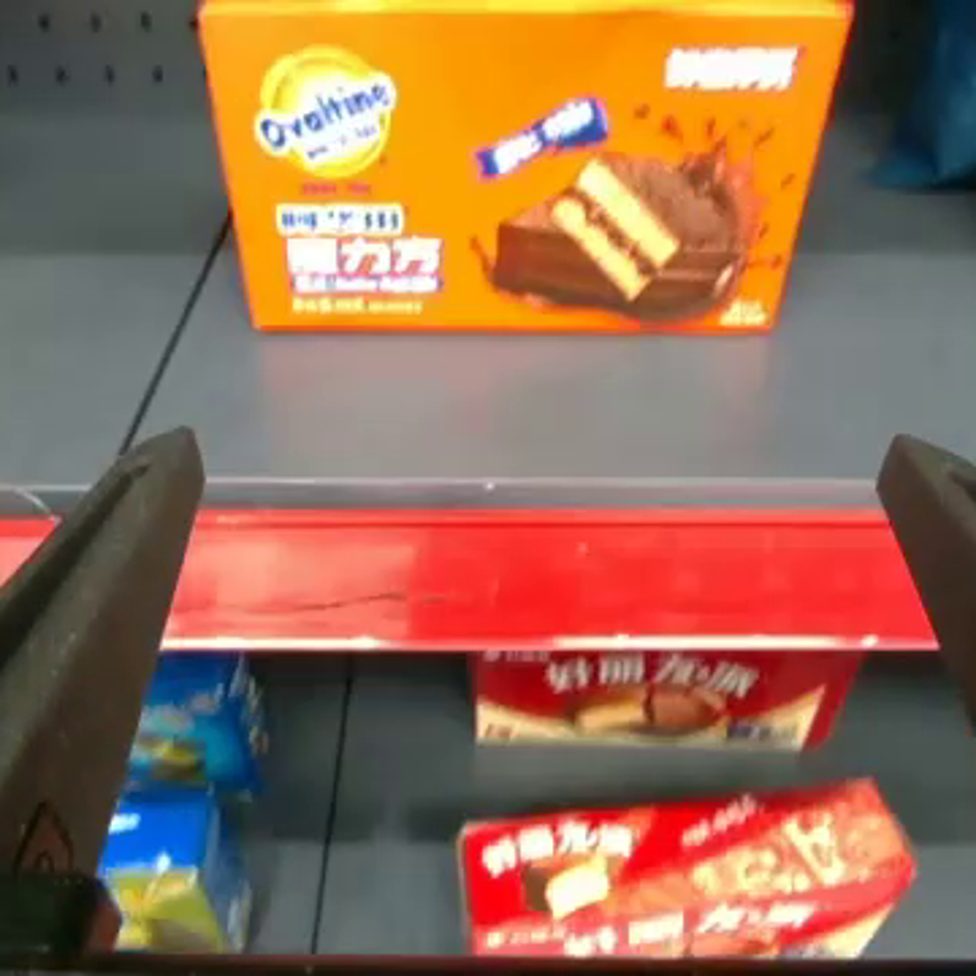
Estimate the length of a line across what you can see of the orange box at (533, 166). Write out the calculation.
True size ≈ 18.3 cm
Edges: (223, 166), (811, 166)
Size in the image = 811 - 223 = 588 px
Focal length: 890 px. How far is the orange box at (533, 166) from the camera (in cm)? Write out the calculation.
Distance from the camera = focal length × true size / size in the image = 890 × 18.3 / 588 = 27.7 cm
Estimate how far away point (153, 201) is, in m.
0.384
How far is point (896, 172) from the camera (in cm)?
40.6
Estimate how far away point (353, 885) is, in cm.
58.9
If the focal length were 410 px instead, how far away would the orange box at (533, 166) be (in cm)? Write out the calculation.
Distance from the camera = focal length × true size / size in the image = 410 × 18.3 / 588 = 12.8 cm
